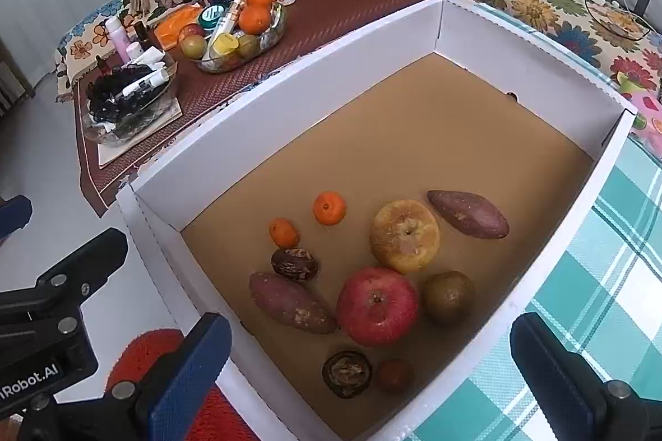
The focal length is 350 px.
In this image, is the red apple near (378,306) narrower than 4 inches?
Answer:
yes
between the red apple near (378,306) and the white box near (308,439) which is further from camera
Answer:
I'd go with the red apple.
how far away is the white box near (308,439) from the red apple near (378,306)
I need it in inches.
Answer:
About 4.6 inches.
i need the depth for the yellow apple near (404,235)
I need it in inches.
Answer:
Estimated at 11.7 inches.
